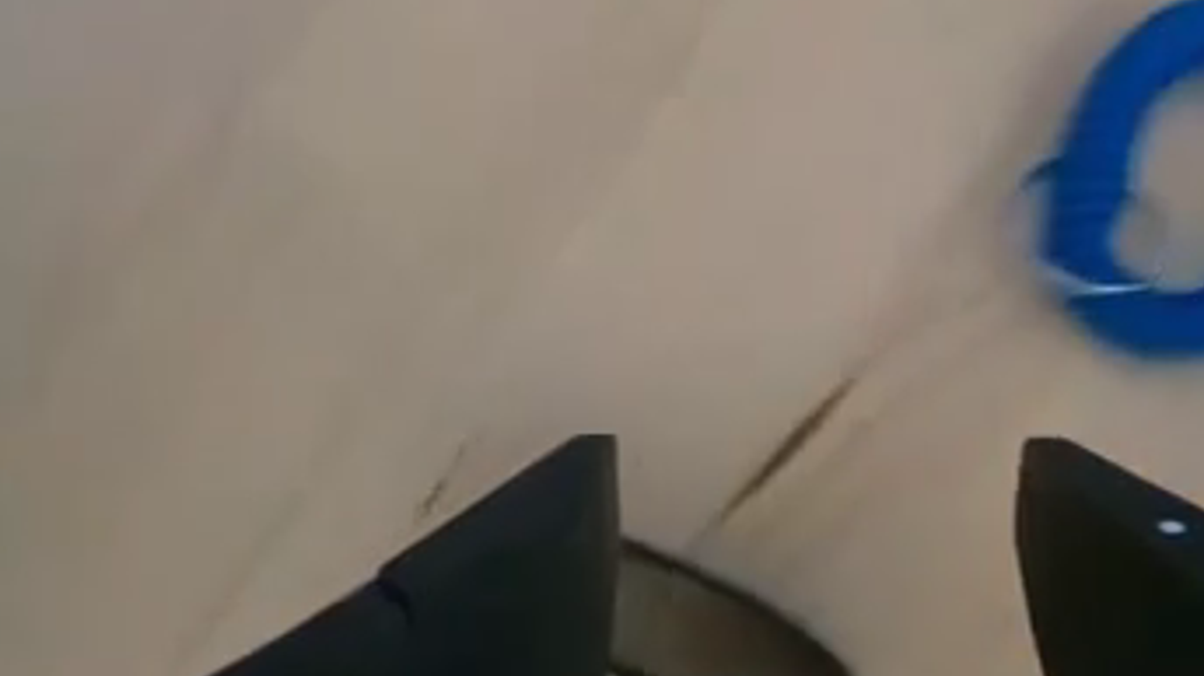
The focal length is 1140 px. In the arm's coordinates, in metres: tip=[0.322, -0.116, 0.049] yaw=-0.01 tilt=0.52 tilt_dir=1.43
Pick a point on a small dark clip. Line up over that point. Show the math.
Small dark clip: pixel (719, 649)
Where the gripper would land: (755, 486)
Gap right in the picture ~ -0.005 m
Gap up in the picture ~ -0.023 m
Picture right, in the arm's axes = (cos(yaw), sin(yaw)) = (cos(-0.01), sin(-0.01)) = (1.000, -0.010)
Picture up, in the arm's axes = (-sin(yaw), cos(yaw)) = (0.010, 1.000)
Move = gap right * picture right + gap up * picture up = -0.005 * (1.000, -0.010) + (-0.023) * (0.010, 1.000) = (-0.005, -0.023) m
Target = tip + move = (0.322, -0.116) + (-0.005, -0.023) = (0.317, -0.139) m
Distance to move = sqrt((-0.005)**2 + (-0.023)**2) = 0.024 m
Lined up before the move (within 0.02 m)? 0.024 >= 0.02, so no
